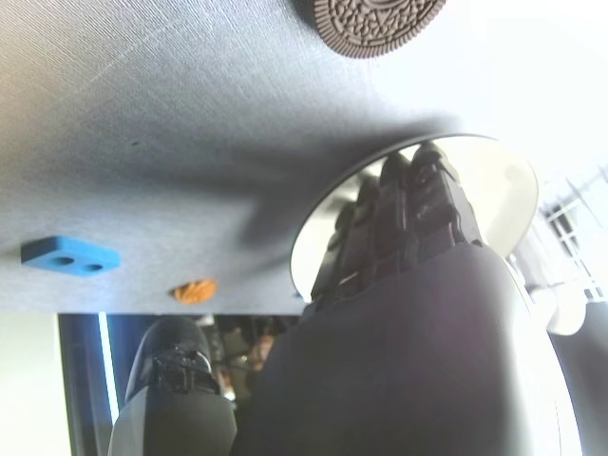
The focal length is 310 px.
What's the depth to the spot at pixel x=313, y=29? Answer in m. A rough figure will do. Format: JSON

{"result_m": 0.10}

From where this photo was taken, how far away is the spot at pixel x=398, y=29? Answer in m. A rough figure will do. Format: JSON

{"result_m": 0.10}

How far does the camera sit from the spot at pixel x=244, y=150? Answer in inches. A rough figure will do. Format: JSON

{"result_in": 6}

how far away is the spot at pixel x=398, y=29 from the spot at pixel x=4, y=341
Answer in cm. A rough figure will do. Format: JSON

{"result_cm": 59}

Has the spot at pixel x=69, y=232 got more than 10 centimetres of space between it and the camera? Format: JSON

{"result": true}

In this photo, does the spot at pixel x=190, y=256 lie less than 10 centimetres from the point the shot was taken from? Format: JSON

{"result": false}

